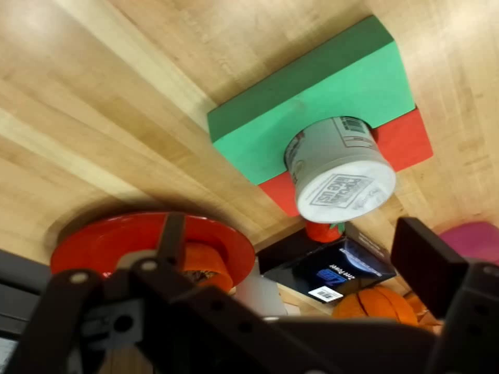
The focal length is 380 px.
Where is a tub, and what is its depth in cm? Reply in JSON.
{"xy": [345, 191], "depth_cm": 30.4}
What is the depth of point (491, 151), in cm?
42.2
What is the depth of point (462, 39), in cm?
30.6
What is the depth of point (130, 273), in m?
0.110
